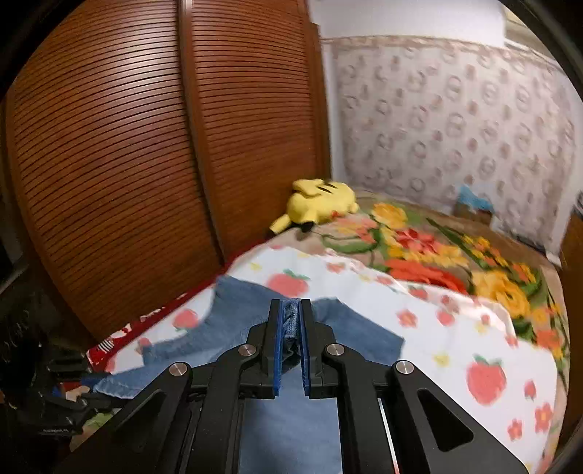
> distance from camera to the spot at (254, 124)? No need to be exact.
Depth: 32 inches.
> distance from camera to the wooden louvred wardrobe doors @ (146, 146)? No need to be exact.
Depth: 22 inches.
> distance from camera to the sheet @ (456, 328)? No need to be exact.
Depth: 13 inches.
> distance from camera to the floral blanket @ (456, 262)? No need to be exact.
Depth: 33 inches.
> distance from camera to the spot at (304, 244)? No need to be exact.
Depth: 38 inches.
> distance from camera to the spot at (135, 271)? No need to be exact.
Depth: 26 inches.
